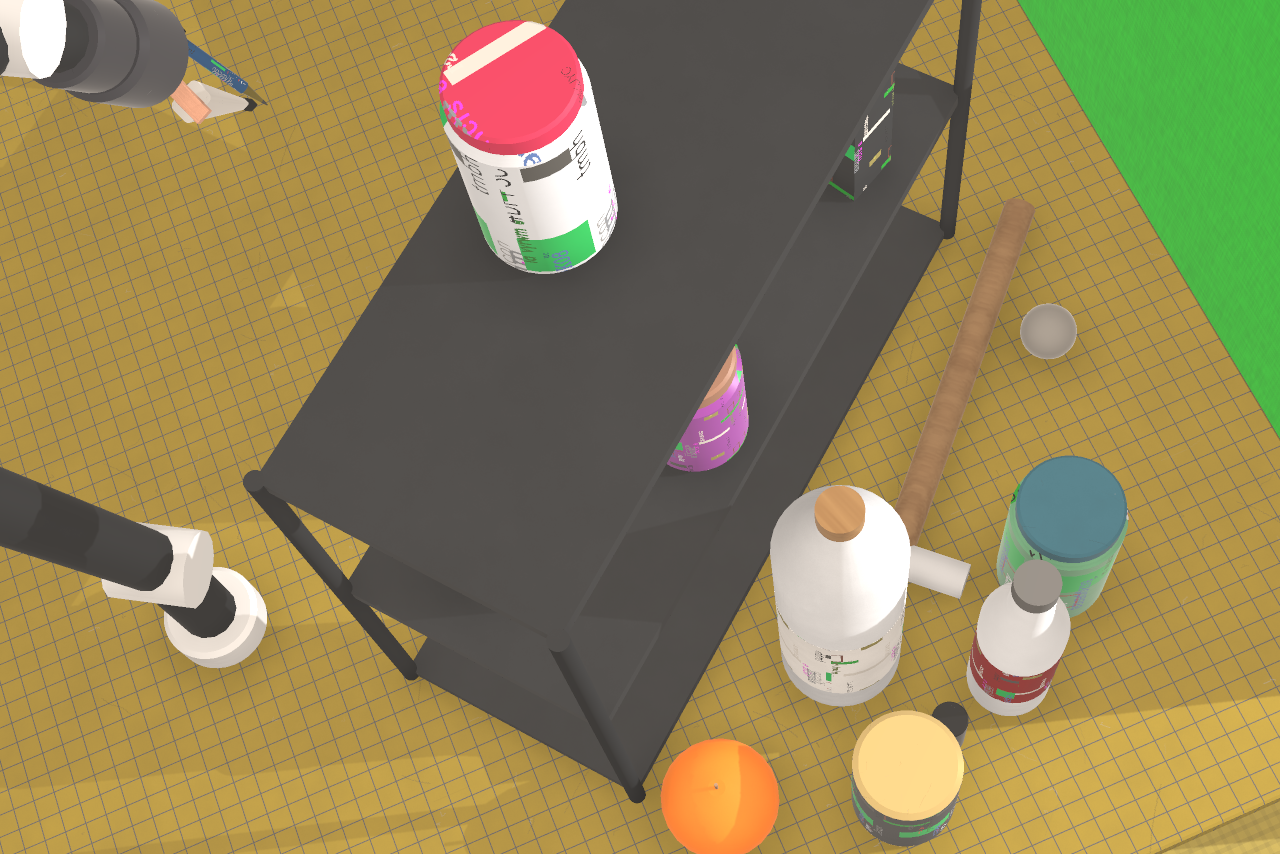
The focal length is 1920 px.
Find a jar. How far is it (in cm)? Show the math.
Position in the image: (1066, 526)
Edge pixels: (1009, 508), (1116, 554)
Span in pixels = √((1116 - 1009)² + (554 - 508)²) = 116 px
True span ≈ 7.9 cm
Depth = focal length × true span / span in pixels = 1920 × 7.9 / 116 = 130.8 cm
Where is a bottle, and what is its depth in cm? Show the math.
Position in the image: (840, 592)
Edge pixels: (775, 602), (906, 588)
Span in pixels = √((906 - 775)² + (602 - 588)²) = 132 px
True span ≈ 8.7 cm
Depth = focal length × true span / span in pixels = 1920 × 8.7 / 132 = 126.5 cm
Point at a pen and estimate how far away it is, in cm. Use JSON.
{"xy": [222, 72], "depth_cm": 134.2}
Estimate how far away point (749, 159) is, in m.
1.104
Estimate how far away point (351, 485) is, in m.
1.053
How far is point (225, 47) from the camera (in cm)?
167.4
